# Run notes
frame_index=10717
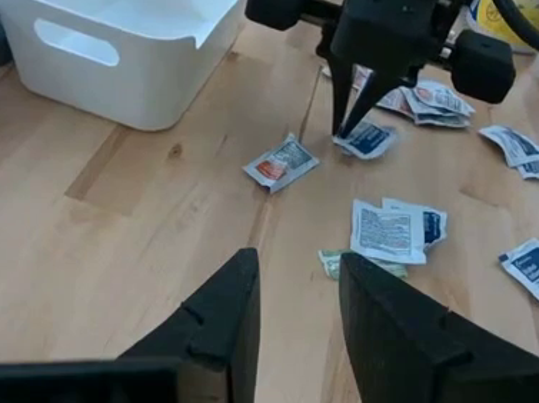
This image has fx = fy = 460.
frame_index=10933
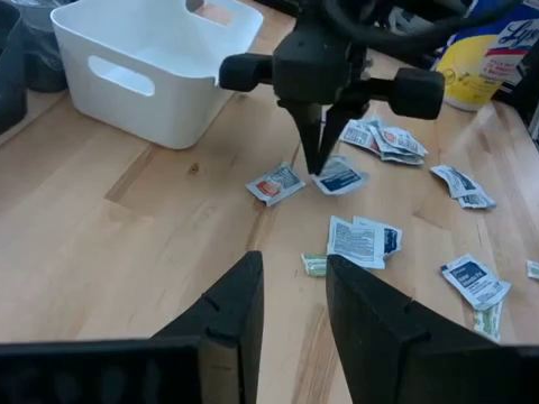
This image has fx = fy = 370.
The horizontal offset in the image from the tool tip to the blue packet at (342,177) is 7.1 cm to the right.
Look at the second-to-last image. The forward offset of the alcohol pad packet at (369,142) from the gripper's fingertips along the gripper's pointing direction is 29.5 cm.
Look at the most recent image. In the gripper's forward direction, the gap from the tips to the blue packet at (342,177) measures 28.6 cm.
